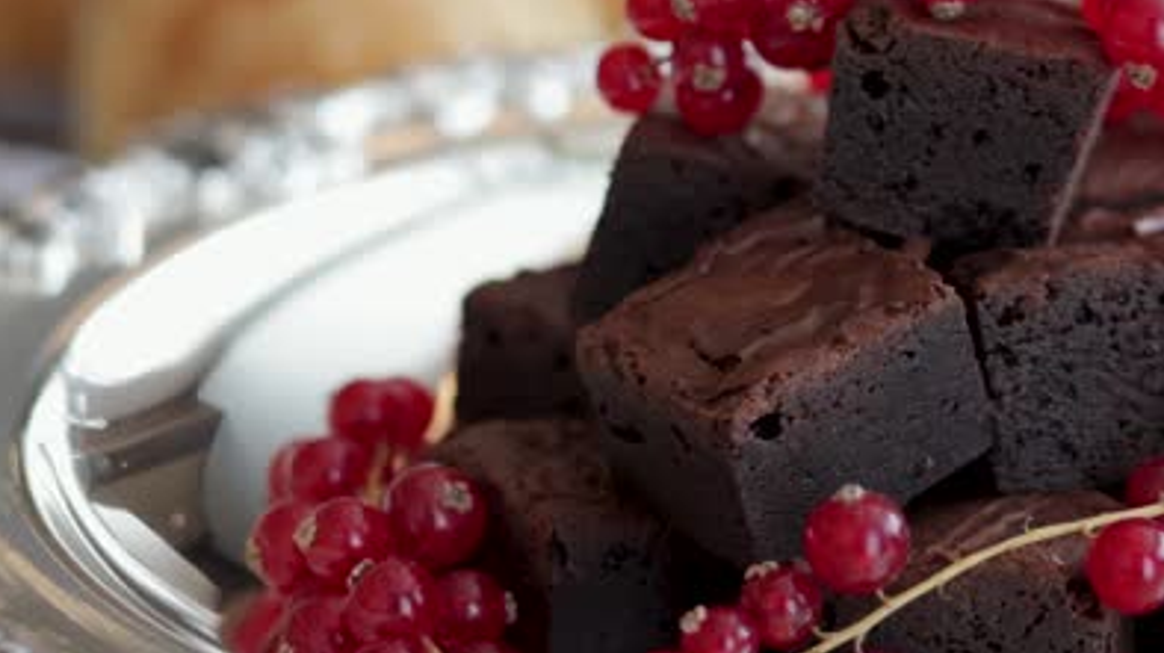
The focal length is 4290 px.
Does the width of the brownie square at [784, 382] exceed 1 cm?
yes
Length of the straight line joining the brownie square at [784, 382] and the currant stem at [1023, 542]? Answer in cm.
~2.8 cm
Estimate the camera's range to the brownie square at [784, 382]. Answer in cm.
~41.3 cm
